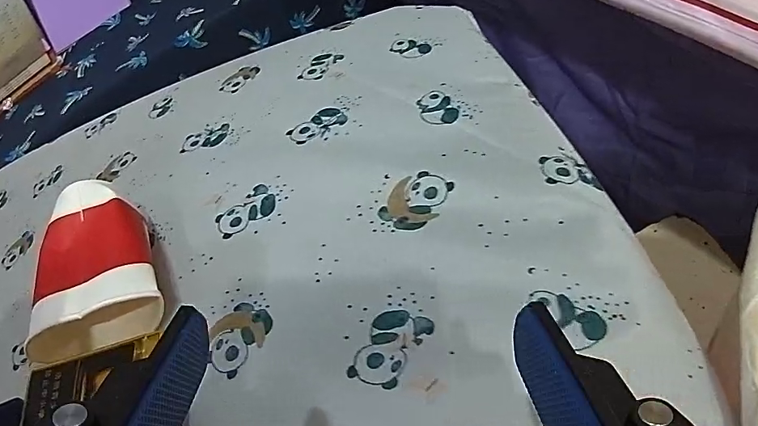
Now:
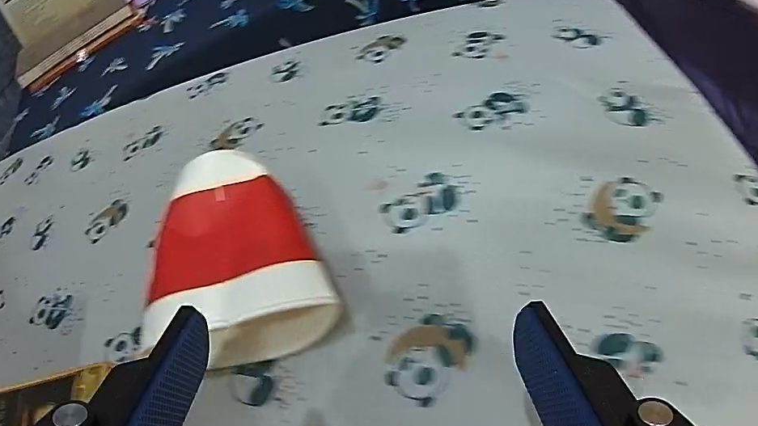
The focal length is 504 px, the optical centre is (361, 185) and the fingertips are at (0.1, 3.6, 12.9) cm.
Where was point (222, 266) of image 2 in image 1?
[78, 273]
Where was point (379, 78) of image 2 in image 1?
[231, 106]
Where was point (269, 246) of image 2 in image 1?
[112, 254]
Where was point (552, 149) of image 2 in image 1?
[364, 153]
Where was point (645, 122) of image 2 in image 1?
[455, 119]
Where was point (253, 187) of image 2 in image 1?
[106, 208]
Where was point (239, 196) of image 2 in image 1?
[95, 216]
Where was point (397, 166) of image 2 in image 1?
[232, 182]
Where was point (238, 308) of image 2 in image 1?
[86, 304]
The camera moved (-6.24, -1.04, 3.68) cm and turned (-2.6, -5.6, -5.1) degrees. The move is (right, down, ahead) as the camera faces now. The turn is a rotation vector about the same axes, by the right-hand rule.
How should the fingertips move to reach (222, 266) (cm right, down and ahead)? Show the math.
Match in image 1: (78, 273)
Lens distortion: too large to triangulate
Depth by eye ≈ 18.6 cm
Right of the camera ≈ -5.3 cm
Down from the camera ≈ 3.1 cm
Offset = (right, down, depth) - fingertips = (-5.3, 3.1, 18.6) - (0.1, 3.6, 12.9) = (-5.4, -0.5, 5.7) cm
Is that point where the fingertips would close? no
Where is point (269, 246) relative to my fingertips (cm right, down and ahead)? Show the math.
Match in image 1: (112, 254)
Lens distortion: too large to triangulate
Depth by eye ≈ 19.0 cm
Right of the camera = (x - centre x) × depth / focal length = (269 - 361) × 19.0 / 504 = -3.5 cm
Down from the camera = (y - centre y) × depth / focal length = (246 - 185) × 19.0 / 504 = 2.3 cm
Offset = (right, down, depth) - fingertips = (-3.5, 2.3, 19.0) - (0.1, 3.6, 12.9) = (-3.6, -1.3, 6.1) cm
Is that point where the fingertips would close? no
